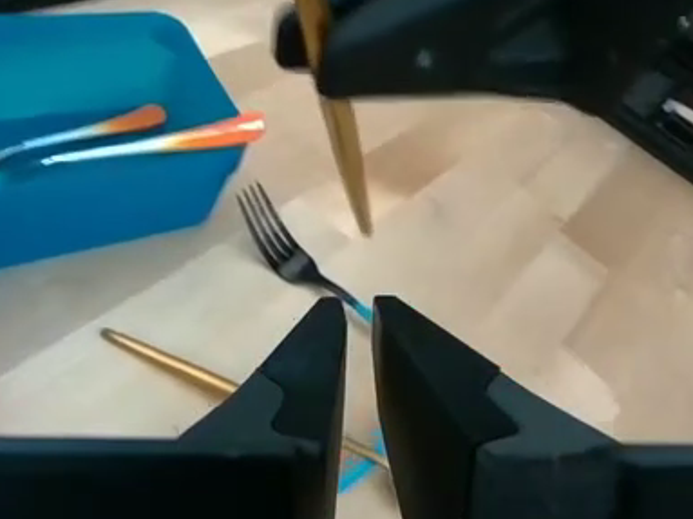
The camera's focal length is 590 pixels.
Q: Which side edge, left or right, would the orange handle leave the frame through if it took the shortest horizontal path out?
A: left
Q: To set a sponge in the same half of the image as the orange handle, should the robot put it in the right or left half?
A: left
